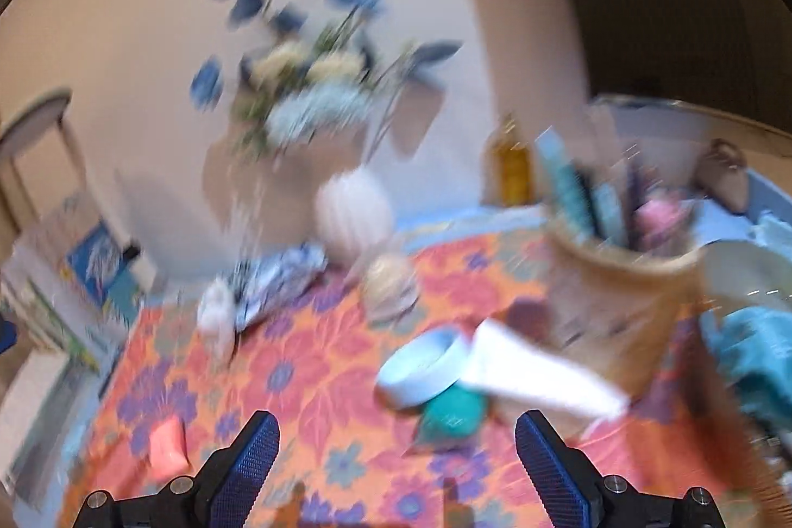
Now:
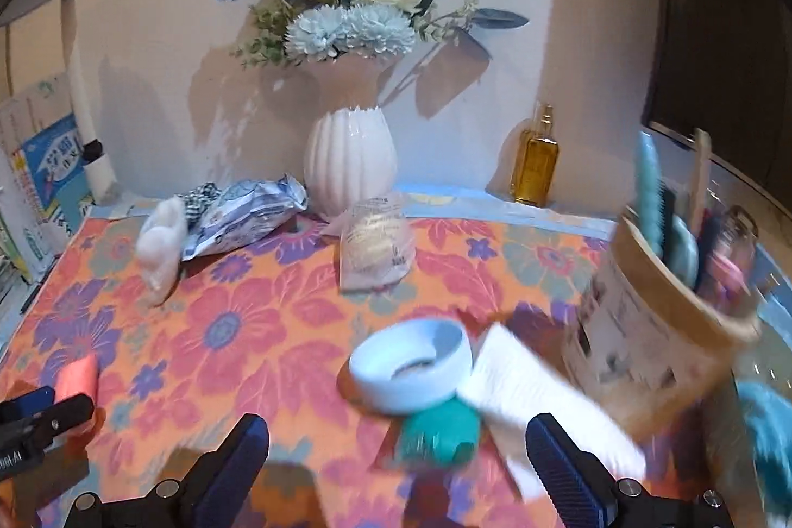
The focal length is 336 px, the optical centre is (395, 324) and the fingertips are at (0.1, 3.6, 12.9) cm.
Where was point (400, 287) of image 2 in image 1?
[414, 310]
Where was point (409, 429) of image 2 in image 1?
[425, 415]
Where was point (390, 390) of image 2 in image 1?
[405, 388]
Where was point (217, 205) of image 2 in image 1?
[254, 278]
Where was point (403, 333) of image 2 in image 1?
[416, 345]
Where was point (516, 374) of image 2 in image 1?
[501, 354]
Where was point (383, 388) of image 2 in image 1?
[400, 389]
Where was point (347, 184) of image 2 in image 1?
[355, 237]
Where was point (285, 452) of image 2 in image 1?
[340, 455]
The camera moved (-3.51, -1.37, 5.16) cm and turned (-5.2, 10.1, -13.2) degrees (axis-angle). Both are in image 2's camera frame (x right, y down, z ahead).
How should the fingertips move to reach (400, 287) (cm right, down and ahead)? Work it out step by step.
Match in image 1: (414, 310)
Lens distortion: small
Corrected for the turn = (414, 310) rotated by (5.2, -10.1, 13.2) degrees = (361, 277)
Disparity in x = 361 - 400 = -39 px
Pixels from centre = 361 - 395 = -34 px
Depth = (focal length × move right - pixels from centre × move ahead) / disparity = (336 × (-3.51) - (-34) × 5.16) / (-39) = (-1179.36 - (-175.44)) / (-39) = -1003.92 / (-39) = 25.7 cm
Right of the camera = (x - centre x) × depth / focal length = (400 - 395) × 25.7 / 336 = 0.4 cm
Down from the camera = (y - centre y) × depth / focal length = (287 - 324) × 25.7 / 336 = -2.8 cm
From the fingertips = (right, down, depth) - fingertips = (0.4, -2.8, 25.7) - (0.1, 3.6, 12.9) = (0.3, -6.4, 12.8) cm
Would closing now pinch that exact spot? no
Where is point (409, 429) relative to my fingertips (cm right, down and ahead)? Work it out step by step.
Match in image 1: (425, 415)
Lens distortion: small
Corrected for the turn = (425, 415) rotated by (5.2, -10.1, 13.2) degrees = (348, 381)
Disparity in x = 348 - 409 = -61 px
Pixels from centre = 348 - 395 = -47 px
Depth = (focal length × move right - pixels from centre × move ahead) / disparity = (336 × (-3.51) - (-47) × 5.16) / (-61) = (-1179.36 - (-242.52)) / (-61) = -936.84 / (-61) = 15.4 cm
Right of the camera ≈ 0.7 cm
Down from the camera ≈ 5.0 cm
From the fingertips = (right, down, depth) - fingertips = (0.7, 5.0, 15.4) - (0.1, 3.6, 12.9) = (0.6, 1.4, 2.5) cm
Would closing now pinch that exact spot? no
